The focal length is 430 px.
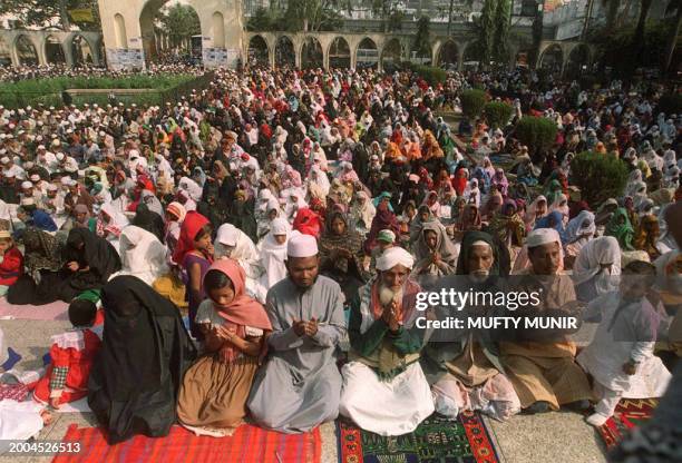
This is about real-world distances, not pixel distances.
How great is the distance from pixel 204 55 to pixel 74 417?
33.4m

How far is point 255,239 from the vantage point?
6371mm

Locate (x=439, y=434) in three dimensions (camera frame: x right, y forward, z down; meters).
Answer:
(0.63, 2.78, 1.31)

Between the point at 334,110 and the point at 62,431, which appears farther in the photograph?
the point at 334,110

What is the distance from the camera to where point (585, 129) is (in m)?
13.4

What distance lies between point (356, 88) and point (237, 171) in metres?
13.3

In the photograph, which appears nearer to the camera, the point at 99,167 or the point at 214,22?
the point at 99,167

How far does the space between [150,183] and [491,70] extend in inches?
1319

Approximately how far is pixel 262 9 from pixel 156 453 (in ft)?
162

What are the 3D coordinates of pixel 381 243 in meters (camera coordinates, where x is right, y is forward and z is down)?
(0.44, 4.62, 0.13)

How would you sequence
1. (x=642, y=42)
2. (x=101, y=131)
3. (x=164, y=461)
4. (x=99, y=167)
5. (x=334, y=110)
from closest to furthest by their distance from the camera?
(x=164, y=461) < (x=99, y=167) < (x=101, y=131) < (x=334, y=110) < (x=642, y=42)

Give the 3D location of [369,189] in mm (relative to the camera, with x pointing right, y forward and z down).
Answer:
(546, 8289, -803)

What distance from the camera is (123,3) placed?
101ft

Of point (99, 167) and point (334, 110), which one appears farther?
point (334, 110)

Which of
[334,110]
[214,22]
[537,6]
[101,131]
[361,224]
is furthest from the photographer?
[537,6]

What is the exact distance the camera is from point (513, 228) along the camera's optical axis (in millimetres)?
5336

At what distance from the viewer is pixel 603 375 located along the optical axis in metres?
2.84

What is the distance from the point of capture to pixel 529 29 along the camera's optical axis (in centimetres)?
4516

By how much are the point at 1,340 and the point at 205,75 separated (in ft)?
83.4

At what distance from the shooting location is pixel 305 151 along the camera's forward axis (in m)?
9.70

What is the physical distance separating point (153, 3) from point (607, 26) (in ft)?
109

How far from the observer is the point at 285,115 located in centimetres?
1399

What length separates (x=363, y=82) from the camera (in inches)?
879
